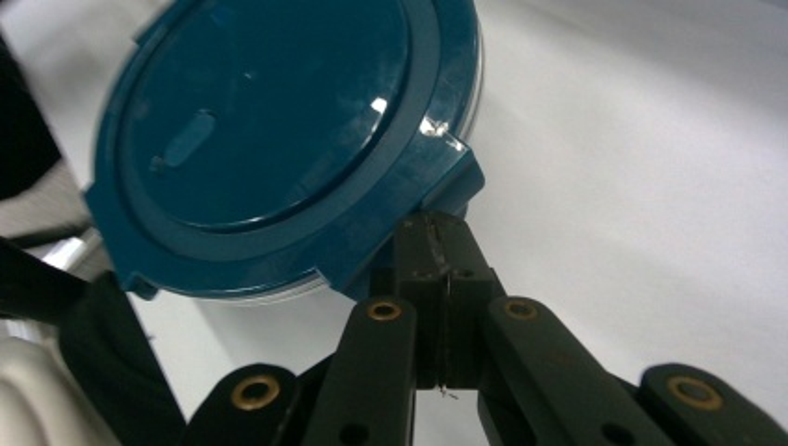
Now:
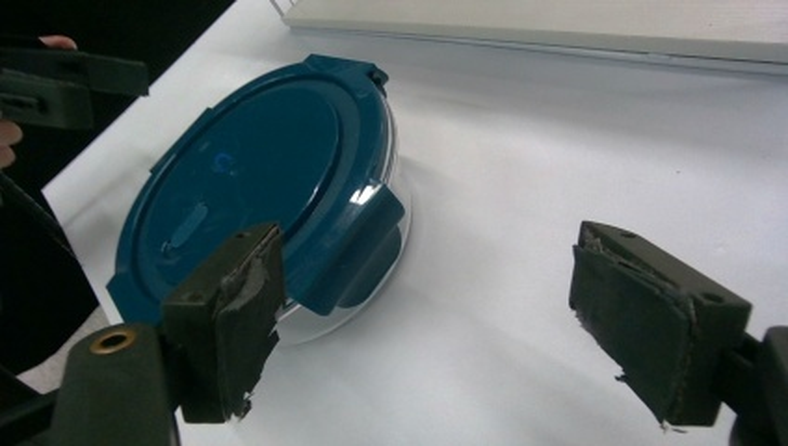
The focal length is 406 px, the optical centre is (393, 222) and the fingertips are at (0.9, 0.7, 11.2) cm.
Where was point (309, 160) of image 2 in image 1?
[362, 79]
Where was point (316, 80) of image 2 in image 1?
out of view
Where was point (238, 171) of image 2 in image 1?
[257, 74]
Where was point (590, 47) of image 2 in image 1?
out of view
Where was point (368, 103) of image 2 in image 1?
[454, 10]
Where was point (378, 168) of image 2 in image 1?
[462, 119]
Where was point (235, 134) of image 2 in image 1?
[254, 17]
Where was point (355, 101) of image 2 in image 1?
[434, 2]
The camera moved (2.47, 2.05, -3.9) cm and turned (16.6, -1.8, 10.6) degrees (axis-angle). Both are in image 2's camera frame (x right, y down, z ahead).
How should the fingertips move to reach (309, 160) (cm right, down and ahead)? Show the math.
In image 1: (362, 79)
Lens distortion: small
Without the rotation = (362, 79) rotated by (-16.6, 1.8, -10.6) degrees = (362, 208)
Parallax in x = 362 - 309 = 53 px
Pixels from centre = 362 - 393 = -31 px
Depth = (focal length * move right - pixels from centre * move ahead) / parallax = (406 * 2.47 - (-31) * (-3.9)) / 53 = (1002.82 - 120.9) / 53 = 881.92 / 53 = 16.6 cm
Right of the camera = (x - centre x) * depth / focal length = (309 - 393) * 16.6 / 406 = -3.4 cm
Down from the camera = (y - centre y) * depth / focal length = (160 - 222) * 16.6 / 406 = -2.5 cm
Offset = (right, down, depth) - fingertips = (-3.4, -2.5, 16.6) - (0.9, 0.7, 11.2) = (-4.3, -3.2, 5.4) cm
Between the fingers? no
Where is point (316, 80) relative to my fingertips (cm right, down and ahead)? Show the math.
In image 1: out of view, so can't triangulate
Depth ≈ 19.8 cm
Right of the camera = (x - centre x) * depth / focal length = (316 - 393) * 19.8 / 406 = -3.8 cm
Down from the camera = (y - centre y) * depth / focal length = (80 - 222) * 19.8 / 406 = -6.9 cm
Offset = (right, down, depth) - fingertips = (-3.8, -6.9, 19.8) - (0.9, 0.7, 11.2) = (-4.7, -7.6, 8.6) cm
Between the fingers? no
